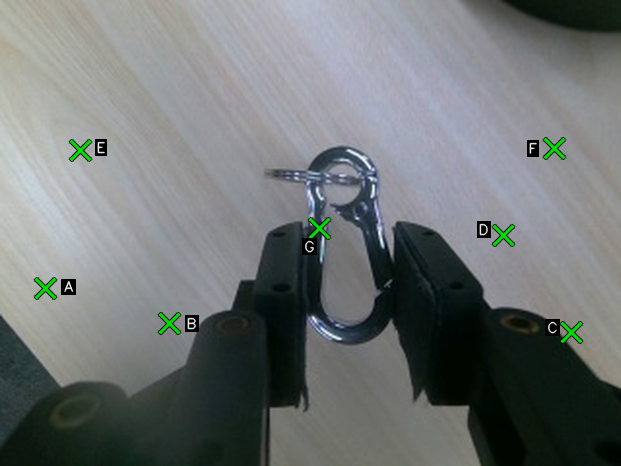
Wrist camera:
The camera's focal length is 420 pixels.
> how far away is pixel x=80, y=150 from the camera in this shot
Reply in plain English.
The camera is 16.2 centimeters from pixel x=80, y=150.
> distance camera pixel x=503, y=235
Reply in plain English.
16.1 centimeters.
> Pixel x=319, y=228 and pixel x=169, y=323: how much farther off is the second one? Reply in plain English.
Roughly 5.1 centimeters farther from the camera.
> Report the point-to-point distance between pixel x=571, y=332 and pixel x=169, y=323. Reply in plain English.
Roughly 16.1 centimeters.
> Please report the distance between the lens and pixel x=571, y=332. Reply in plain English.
16.6 centimeters or so.
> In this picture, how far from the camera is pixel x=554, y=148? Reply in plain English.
It's about 15.5 centimeters away.
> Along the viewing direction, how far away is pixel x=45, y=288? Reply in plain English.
Close to 17.1 centimeters.
